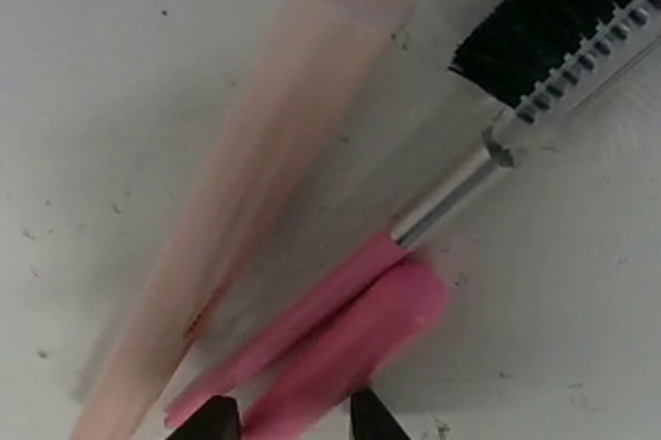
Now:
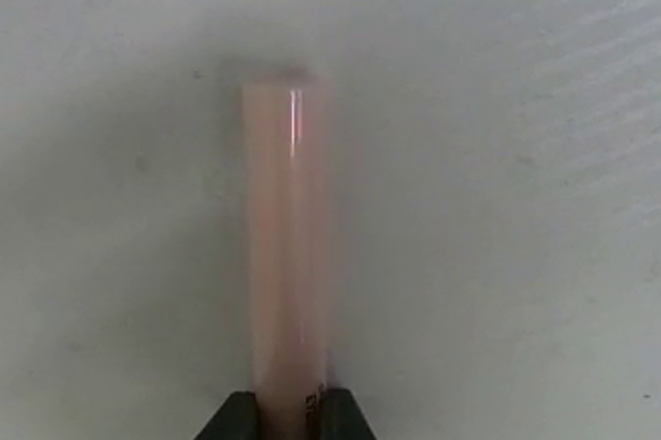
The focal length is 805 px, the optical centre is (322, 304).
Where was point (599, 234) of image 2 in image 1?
out of view
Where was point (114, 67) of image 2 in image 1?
out of view
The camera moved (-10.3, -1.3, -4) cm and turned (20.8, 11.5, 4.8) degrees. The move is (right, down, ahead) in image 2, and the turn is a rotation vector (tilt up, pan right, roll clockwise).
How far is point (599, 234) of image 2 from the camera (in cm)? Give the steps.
Match in image 1: out of view, so can't triangulate
Estimated depth ≈ 13.2 cm
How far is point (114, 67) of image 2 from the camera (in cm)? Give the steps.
Match in image 1: out of view, so can't triangulate
Estimated depth ≈ 12.8 cm
